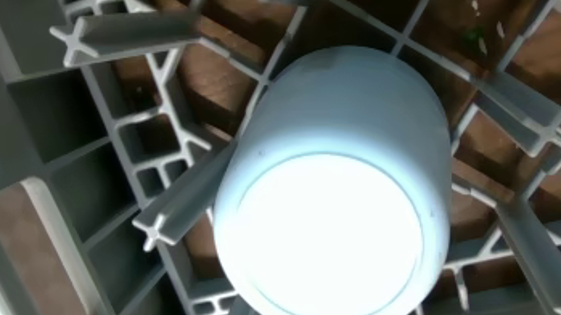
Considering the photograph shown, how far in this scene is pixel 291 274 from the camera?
4.93 inches

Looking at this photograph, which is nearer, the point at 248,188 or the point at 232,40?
the point at 248,188

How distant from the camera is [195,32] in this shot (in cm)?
20.5

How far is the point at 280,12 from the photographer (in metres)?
0.217

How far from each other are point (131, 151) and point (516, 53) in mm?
164

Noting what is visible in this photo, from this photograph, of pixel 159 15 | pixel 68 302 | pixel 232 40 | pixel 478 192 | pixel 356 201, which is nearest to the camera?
pixel 356 201

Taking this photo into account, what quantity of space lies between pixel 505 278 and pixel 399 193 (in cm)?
14.5

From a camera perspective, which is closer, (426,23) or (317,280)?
(317,280)

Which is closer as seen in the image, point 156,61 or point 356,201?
point 356,201

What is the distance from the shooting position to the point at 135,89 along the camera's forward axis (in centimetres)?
23.7

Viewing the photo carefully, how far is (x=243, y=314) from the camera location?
18.7 cm

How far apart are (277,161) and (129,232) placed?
0.132 m

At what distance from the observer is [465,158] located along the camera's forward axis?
0.717ft

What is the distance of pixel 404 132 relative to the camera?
0.395 feet

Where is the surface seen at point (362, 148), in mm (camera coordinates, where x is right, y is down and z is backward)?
(18, -2, -113)

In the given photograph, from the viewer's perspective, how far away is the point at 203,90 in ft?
0.761

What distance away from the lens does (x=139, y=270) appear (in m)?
0.229

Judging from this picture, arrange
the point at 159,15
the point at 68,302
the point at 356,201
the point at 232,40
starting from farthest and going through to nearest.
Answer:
the point at 68,302
the point at 232,40
the point at 159,15
the point at 356,201

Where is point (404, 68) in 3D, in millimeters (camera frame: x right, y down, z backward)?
(42, -30, -177)

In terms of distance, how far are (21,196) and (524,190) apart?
228 mm

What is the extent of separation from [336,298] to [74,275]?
112 mm

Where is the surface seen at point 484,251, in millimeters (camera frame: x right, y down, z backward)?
(85, 39, -209)

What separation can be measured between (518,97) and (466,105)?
0.211ft
